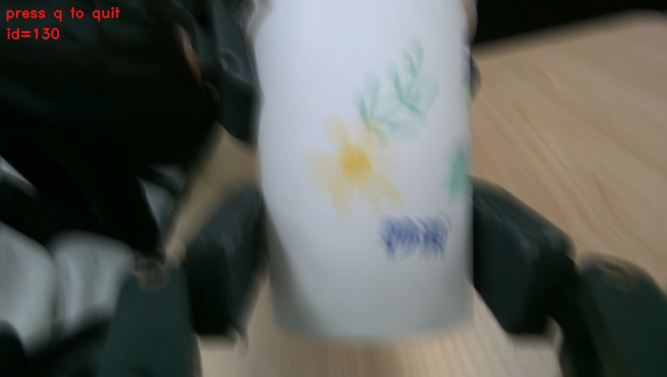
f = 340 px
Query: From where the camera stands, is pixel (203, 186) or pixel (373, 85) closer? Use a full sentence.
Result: Of pixel (203, 186) and pixel (373, 85), the camera is closer to pixel (373, 85).
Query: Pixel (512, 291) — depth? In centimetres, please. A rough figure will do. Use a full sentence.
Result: The scene depth at pixel (512, 291) is 7 cm.
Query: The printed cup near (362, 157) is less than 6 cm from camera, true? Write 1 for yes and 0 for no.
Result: 0
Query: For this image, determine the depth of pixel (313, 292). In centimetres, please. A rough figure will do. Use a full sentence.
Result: Relative to the camera, pixel (313, 292) sits at a depth of 8 cm.
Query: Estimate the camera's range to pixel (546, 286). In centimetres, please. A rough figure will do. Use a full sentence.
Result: From where the picture was taken, pixel (546, 286) is about 7 cm away.
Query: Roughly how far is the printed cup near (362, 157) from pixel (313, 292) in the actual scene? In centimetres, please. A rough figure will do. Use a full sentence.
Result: The direct distance between the printed cup near (362, 157) and pixel (313, 292) works out to 3 cm.
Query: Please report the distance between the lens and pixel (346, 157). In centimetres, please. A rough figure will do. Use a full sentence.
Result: Relative to the camera, pixel (346, 157) sits at a depth of 8 cm.
